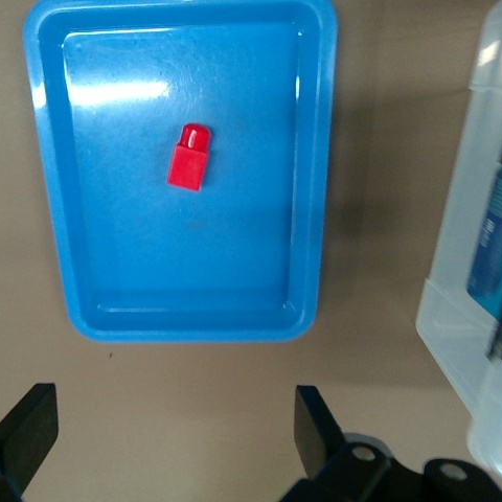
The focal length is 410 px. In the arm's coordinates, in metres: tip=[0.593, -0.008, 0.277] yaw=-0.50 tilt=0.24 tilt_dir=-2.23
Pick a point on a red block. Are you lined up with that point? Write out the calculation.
Red block: pixel (189, 159)
Going straight down, the gripper lands at: (200, 232)
Offset right in the picture ≈ -0.007 m
Offset up in the picture ≈ 0.077 m
Picture right, in the arm's axes = (cos(yaw), sin(yaw)) = (cos(-0.50), sin(-0.50)) = (0.878, -0.479)
Picture up, in the arm's axes = (-sin(yaw), cos(yaw)) = (0.479, 0.878)
Move = offset right · picture right + offset up · picture up = -0.007 · (0.878, -0.479) + 0.077 · (0.479, 0.878) = (0.031, 0.071) m
New position = tip + move = (0.593, -0.008) + (0.031, 0.071) = (0.624, 0.063) m
Distance to move = √(0.031² + 0.071²) = 0.077 m
Lined up (within 0.02 m)? 0.077 ≥ 0.02, so no
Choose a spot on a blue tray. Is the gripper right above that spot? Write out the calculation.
Blue tray: pixel (166, 264)
Going straight down, the gripper lands at: (200, 232)
Offset right in the picture ≈ -0.037 m
Offset up in the picture ≈ -0.036 m
Picture right, in the arm's axes = (cos(yaw), sin(yaw)) = (cos(-0.50), sin(-0.50)) = (0.878, -0.479)
Picture up, in the arm's axes = (-sin(yaw), cos(yaw)) = (0.479, 0.878)
Move = offset right · picture right + offset up · picture up = -0.037 · (0.878, -0.479) + (-0.036) · (0.479, 0.878) = (-0.050, -0.014) m
New position = tip + move = (0.593, -0.008) + (-0.050, -0.014) = (0.543, -0.022) m
Distance to move = √((-0.050)² + (-0.014)²) = 0.052 m
Lined up (within 0.02 m)? 0.052 ≥ 0.02, so no
